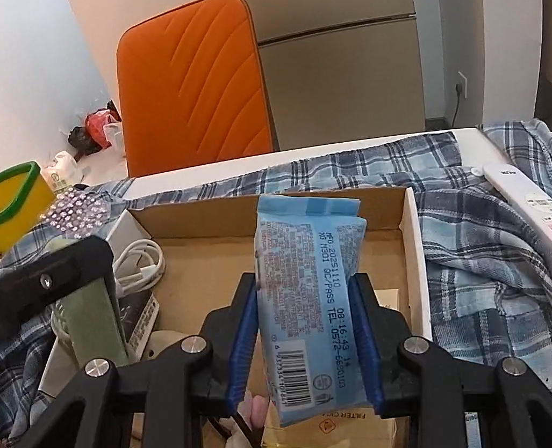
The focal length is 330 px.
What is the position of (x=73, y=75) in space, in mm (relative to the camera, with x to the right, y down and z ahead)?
(-1965, -1348, 2477)

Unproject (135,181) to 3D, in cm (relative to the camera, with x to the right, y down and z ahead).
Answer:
(-18.9, -5.3, 41.1)

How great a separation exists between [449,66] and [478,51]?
34.2 cm

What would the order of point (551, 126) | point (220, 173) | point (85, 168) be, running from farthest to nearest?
point (85, 168)
point (551, 126)
point (220, 173)

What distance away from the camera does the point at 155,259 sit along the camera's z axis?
0.270 metres

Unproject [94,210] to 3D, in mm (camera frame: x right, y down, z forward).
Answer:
(-221, -12, 359)

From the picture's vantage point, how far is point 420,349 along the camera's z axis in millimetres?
74

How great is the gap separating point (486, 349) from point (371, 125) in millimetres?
934

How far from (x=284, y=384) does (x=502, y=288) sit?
15.4 cm

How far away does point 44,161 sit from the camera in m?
2.358

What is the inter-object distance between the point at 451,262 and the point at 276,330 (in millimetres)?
150

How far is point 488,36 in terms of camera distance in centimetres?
74.5

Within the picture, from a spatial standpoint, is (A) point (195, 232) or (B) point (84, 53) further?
(B) point (84, 53)

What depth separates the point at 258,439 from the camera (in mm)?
128

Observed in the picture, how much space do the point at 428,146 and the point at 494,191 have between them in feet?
0.302

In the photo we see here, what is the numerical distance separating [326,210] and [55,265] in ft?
0.357

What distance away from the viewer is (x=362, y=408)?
0.393ft

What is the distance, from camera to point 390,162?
294 mm

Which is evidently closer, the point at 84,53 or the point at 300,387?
the point at 300,387

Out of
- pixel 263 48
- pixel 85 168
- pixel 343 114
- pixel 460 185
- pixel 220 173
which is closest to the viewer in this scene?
pixel 460 185

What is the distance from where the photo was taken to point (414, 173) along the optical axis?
27.1 cm

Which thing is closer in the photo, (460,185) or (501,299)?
(501,299)

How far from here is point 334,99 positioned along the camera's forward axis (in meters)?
0.931
